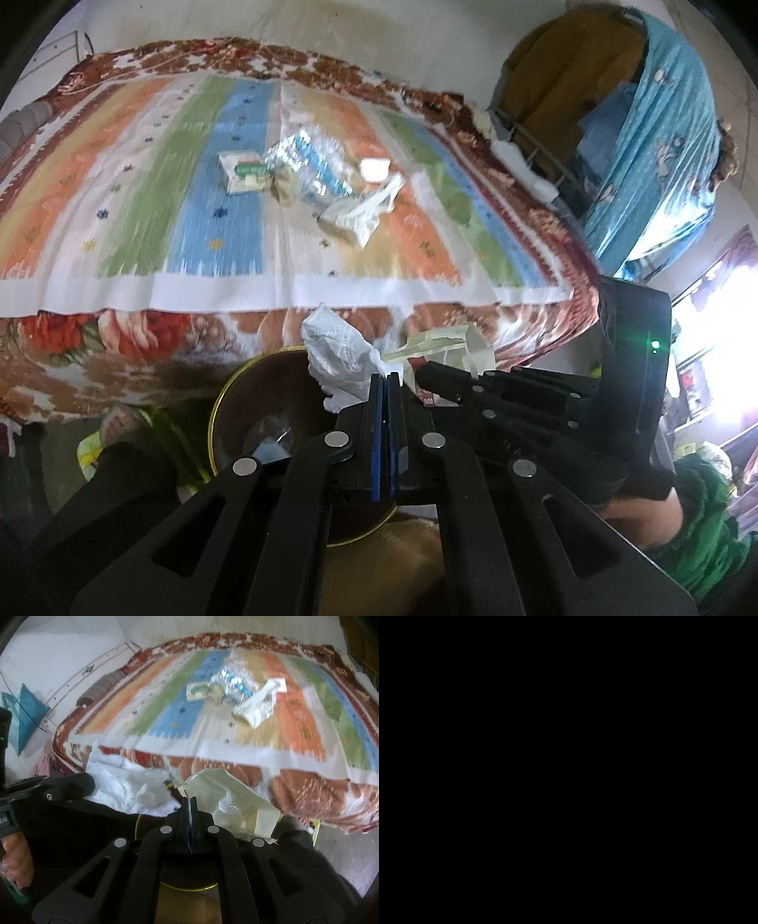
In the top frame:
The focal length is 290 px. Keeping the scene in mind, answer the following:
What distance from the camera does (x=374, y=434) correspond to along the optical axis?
0.278 ft

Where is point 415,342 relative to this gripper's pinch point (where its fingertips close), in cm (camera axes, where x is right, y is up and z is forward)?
(2.3, 1.4, 8.0)

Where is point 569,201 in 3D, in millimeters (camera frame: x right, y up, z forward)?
(758, 458, 951)

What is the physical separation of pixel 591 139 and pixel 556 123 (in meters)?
0.224

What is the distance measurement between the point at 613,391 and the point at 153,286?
38.0 cm

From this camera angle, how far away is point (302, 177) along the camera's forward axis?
415 mm

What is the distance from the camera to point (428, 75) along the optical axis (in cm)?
103.0

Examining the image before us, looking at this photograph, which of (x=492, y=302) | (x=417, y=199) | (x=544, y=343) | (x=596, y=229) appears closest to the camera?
(x=492, y=302)

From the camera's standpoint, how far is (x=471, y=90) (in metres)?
1.125

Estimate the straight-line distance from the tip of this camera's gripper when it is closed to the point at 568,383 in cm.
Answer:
12.8

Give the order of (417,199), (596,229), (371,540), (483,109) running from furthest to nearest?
(483,109), (596,229), (417,199), (371,540)

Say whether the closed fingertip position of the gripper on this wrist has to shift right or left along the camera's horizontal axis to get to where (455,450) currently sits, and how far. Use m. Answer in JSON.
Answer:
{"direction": "right", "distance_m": 0.020}

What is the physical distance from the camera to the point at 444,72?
1.029m

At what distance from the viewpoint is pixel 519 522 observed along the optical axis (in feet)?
0.161

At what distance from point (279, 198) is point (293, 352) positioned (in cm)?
23.1

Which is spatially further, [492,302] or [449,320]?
[492,302]

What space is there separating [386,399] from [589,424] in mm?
107

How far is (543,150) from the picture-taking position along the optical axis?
1004 millimetres

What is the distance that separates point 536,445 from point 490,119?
5.073ft

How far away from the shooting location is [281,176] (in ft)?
1.181

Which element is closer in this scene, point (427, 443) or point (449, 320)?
point (427, 443)

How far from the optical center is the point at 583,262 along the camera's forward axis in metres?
0.783

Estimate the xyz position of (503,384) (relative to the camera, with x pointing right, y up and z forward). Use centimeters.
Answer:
(7.7, -4.6, 17.4)

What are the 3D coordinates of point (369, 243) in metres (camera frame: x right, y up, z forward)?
(-0.021, 0.102, 0.414)

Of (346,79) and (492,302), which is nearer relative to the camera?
(492,302)

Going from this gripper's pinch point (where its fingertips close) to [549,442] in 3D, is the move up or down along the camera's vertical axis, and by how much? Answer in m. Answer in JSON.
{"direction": "down", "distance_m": 0.023}

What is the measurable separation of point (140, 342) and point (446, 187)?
2.291 ft
